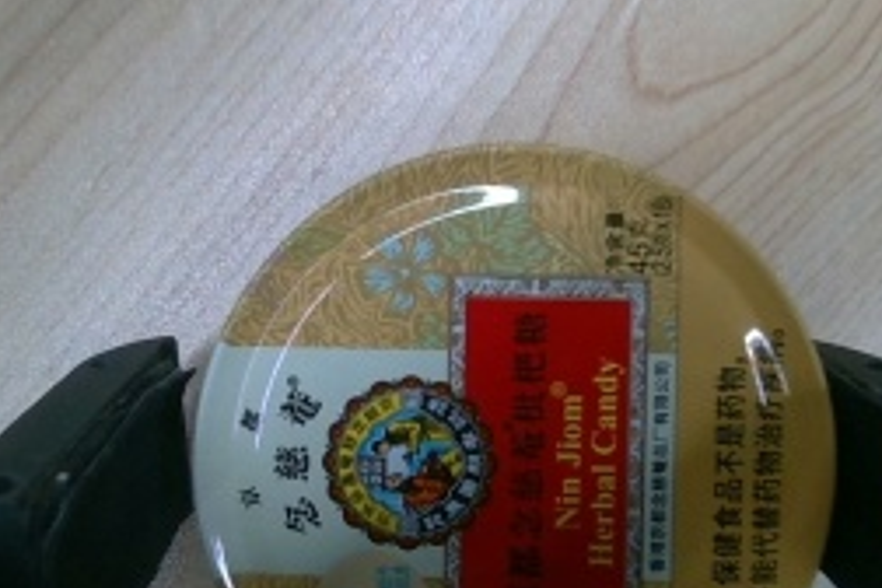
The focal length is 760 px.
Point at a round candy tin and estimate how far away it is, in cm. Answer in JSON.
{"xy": [516, 432], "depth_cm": 8.2}
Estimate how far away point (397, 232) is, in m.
0.08
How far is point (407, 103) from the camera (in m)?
0.11
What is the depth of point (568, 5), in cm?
10.9
